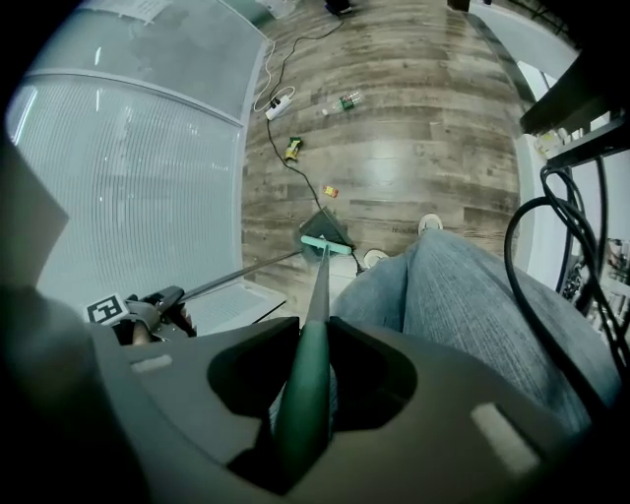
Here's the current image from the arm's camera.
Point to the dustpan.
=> (326,227)
